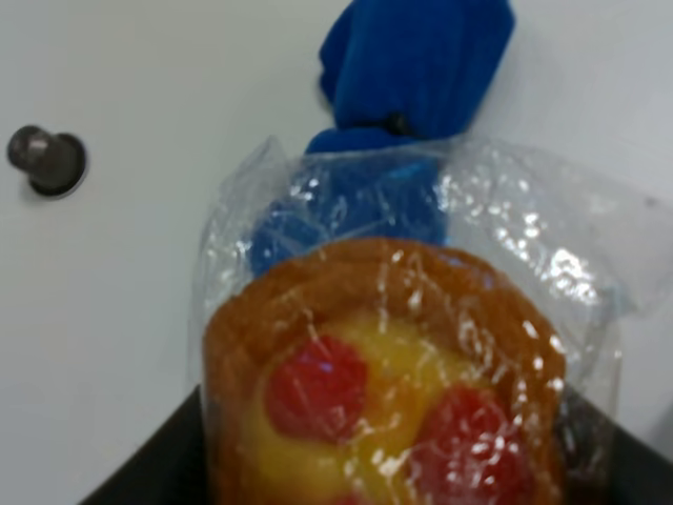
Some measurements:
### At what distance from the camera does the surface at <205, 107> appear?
Roughly 35.0cm from the viewpoint.

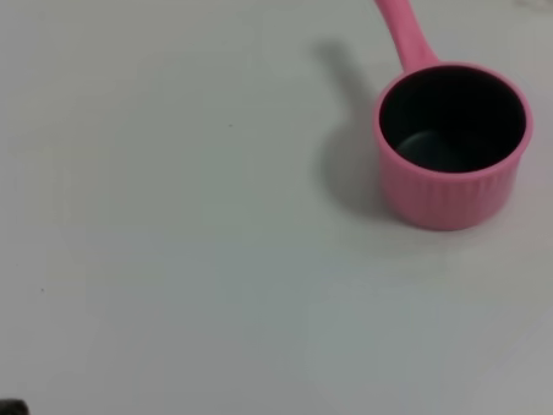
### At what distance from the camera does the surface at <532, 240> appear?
Roughly 43.4cm from the viewpoint.

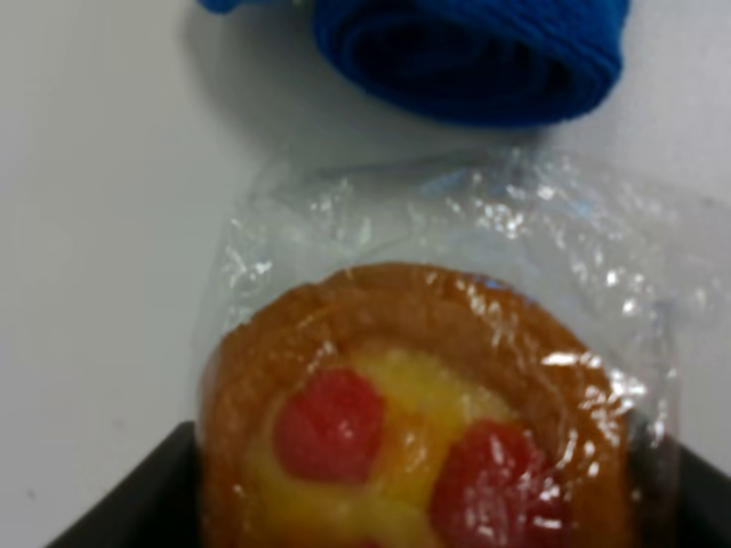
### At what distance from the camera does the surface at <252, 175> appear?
Roughly 17.1cm from the viewpoint.

